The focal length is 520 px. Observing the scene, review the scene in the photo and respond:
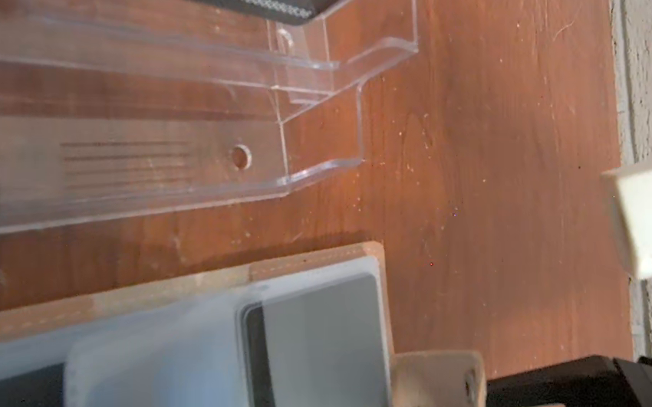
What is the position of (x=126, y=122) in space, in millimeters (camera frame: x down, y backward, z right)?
(-18, -131, -45)

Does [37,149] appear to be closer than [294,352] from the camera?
Yes

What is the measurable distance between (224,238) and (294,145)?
0.124 ft

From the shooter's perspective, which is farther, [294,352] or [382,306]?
[382,306]

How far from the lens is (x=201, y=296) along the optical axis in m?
0.132

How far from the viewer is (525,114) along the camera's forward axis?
1.115 feet

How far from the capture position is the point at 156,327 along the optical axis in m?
0.121

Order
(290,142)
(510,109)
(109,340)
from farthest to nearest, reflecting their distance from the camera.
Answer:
1. (510,109)
2. (290,142)
3. (109,340)

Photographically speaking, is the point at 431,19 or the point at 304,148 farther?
the point at 431,19

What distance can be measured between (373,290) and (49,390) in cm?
9.6

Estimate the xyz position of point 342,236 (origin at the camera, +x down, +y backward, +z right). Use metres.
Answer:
(0.011, -0.185, 0.007)

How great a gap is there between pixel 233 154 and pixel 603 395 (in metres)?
0.147

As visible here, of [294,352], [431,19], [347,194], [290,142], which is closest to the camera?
[294,352]

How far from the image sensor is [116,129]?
129mm

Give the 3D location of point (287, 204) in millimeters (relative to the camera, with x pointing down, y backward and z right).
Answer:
(0, -167, -11)

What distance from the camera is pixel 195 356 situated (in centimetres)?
12.7

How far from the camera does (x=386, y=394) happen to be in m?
0.173

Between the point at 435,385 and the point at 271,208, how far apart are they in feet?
0.248

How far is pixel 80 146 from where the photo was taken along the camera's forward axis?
0.404 ft

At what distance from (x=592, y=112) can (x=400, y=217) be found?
0.371 metres

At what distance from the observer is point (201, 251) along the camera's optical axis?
14.4 centimetres

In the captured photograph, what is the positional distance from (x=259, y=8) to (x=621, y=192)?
10.4 centimetres

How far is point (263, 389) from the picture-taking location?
0.459ft
